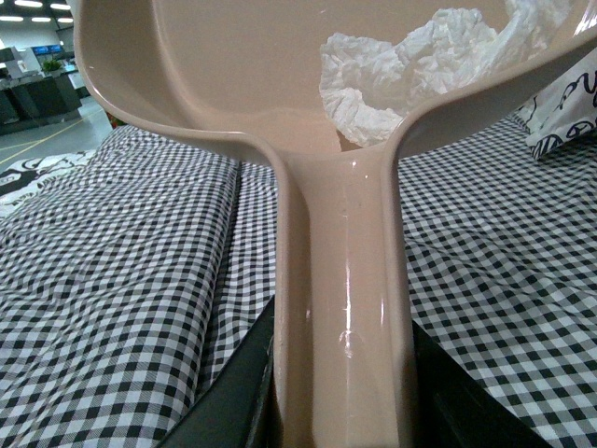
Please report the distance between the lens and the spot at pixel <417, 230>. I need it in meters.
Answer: The spot at pixel <417, 230> sits about 0.609 meters away.
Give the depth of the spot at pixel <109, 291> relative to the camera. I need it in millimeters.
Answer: Estimated at 493 millimeters.
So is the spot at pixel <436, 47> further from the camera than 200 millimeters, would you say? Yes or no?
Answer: No
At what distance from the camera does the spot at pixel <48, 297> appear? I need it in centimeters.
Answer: That's 50.7 centimeters.
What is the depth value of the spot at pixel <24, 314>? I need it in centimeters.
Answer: I'd estimate 47.5 centimeters.
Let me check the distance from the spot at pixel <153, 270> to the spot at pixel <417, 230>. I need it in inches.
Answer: roughly 16.2 inches
